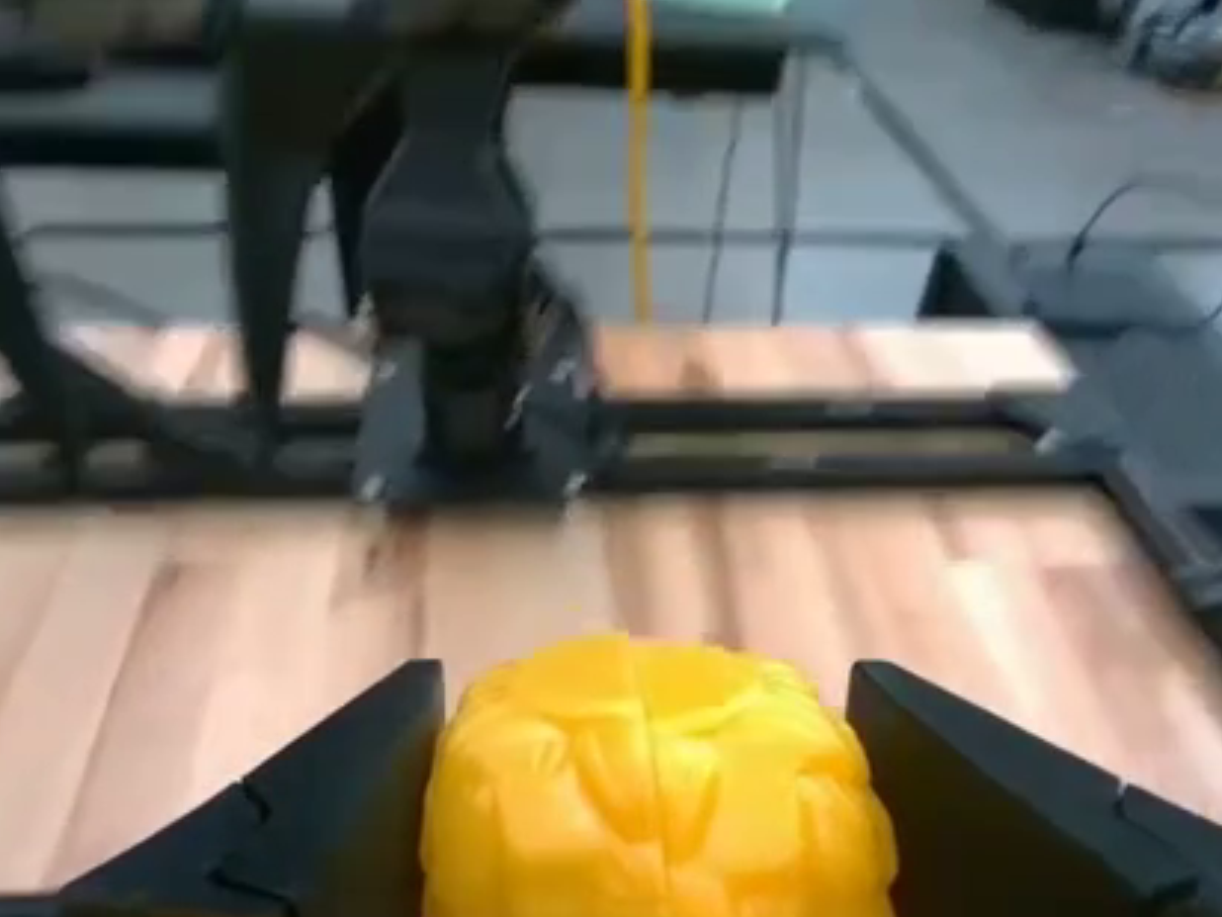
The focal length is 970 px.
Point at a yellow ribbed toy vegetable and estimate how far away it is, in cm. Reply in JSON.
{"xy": [662, 856], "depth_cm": 7.9}
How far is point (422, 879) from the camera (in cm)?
8.9
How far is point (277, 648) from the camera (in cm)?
45.9
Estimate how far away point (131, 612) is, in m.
0.47
